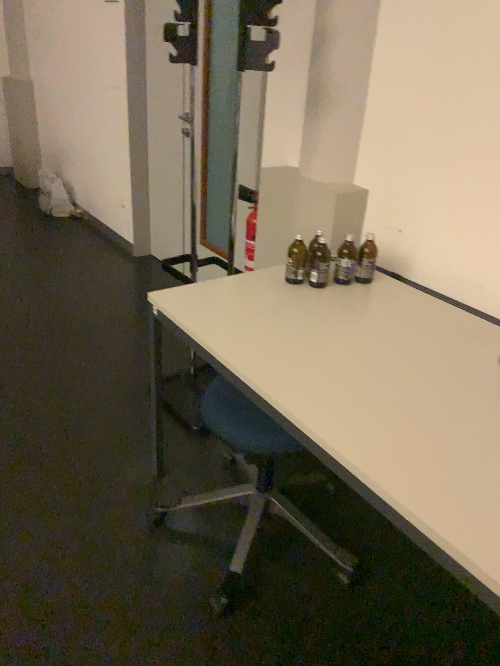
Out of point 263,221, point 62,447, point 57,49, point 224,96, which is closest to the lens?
point 62,447

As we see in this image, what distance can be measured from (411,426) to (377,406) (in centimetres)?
9

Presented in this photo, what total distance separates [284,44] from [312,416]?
65.4 inches

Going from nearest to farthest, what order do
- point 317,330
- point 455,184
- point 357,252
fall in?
point 317,330, point 455,184, point 357,252

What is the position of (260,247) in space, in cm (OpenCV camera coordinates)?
(5, -35, 243)

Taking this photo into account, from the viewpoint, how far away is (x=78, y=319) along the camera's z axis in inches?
120

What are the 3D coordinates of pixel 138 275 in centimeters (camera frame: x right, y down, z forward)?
(-74, -33, 367)

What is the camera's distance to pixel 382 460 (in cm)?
106

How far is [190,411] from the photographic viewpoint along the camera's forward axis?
7.65 ft

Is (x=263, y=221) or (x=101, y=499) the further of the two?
(x=263, y=221)

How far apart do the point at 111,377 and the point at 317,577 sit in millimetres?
1329

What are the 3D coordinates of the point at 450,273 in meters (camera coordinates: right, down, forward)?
(0.67, -0.18, 1.84)

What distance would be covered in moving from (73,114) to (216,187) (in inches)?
70.5

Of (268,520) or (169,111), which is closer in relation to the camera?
(268,520)

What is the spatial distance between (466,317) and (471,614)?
33.6 inches

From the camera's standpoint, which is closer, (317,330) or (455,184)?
(317,330)

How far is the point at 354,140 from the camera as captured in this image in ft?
6.68

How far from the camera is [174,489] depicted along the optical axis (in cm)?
194

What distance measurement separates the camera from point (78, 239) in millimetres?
4227

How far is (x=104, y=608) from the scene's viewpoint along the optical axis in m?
1.53

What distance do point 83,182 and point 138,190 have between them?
31.6 inches

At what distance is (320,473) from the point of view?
2092 millimetres

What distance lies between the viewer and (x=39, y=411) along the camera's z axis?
2.30 m
